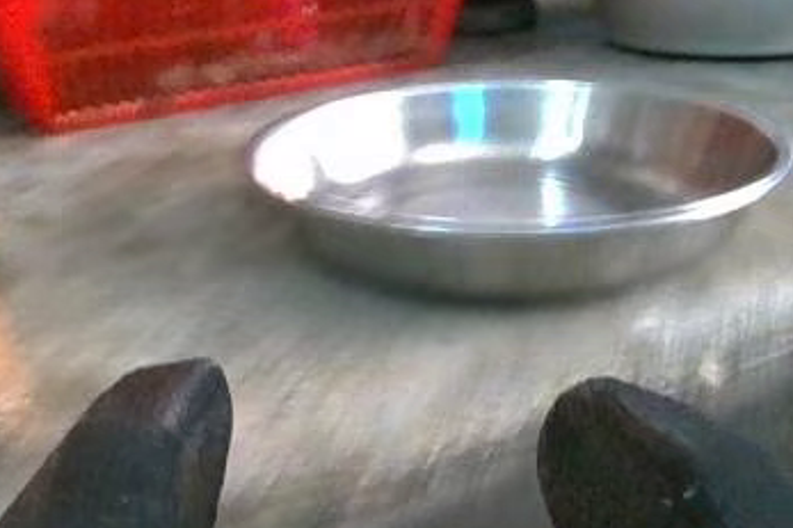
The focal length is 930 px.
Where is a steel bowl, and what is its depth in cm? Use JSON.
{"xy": [513, 188], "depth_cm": 32.7}
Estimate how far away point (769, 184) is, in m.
0.237
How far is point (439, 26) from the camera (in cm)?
52.6
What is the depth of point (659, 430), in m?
0.082
